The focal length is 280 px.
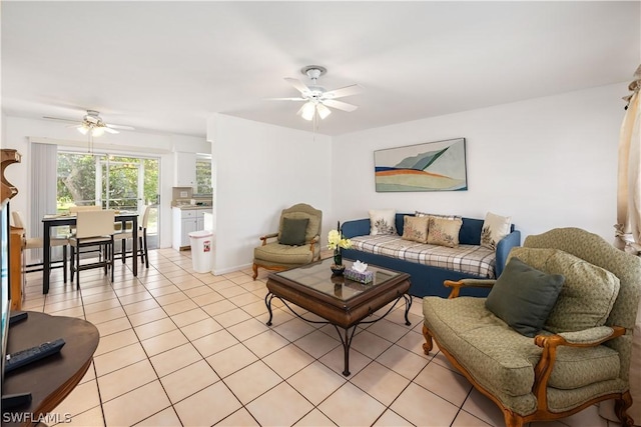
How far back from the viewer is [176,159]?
18.7 ft

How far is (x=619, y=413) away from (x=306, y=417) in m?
1.77

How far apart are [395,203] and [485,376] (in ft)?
11.2

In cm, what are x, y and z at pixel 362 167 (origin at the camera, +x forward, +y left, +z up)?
(518, -78, 87)

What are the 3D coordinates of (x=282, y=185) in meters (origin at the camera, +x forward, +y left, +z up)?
(4.89, 0.67, 0.50)

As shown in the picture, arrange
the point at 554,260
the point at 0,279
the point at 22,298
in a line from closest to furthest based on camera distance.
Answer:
the point at 0,279 < the point at 554,260 < the point at 22,298

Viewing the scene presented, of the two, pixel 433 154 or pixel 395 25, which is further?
pixel 433 154

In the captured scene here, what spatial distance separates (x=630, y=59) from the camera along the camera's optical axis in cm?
237

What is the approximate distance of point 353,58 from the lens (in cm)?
231

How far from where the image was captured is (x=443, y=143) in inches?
160

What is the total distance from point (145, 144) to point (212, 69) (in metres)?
3.76

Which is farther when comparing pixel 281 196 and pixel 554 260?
pixel 281 196

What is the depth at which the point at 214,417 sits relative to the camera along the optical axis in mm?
1609

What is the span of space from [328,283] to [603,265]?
1858 millimetres

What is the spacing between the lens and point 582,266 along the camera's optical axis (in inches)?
67.4

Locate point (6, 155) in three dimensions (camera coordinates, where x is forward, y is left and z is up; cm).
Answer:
(151, 172, 32)

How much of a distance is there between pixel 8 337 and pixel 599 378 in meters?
2.78

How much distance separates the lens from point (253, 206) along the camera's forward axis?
4.50 m

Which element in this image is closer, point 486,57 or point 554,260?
point 554,260

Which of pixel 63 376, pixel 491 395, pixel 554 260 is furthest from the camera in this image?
pixel 554 260

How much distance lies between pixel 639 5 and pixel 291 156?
4.16m

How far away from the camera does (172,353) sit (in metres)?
2.21

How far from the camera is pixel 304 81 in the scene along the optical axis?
273 centimetres
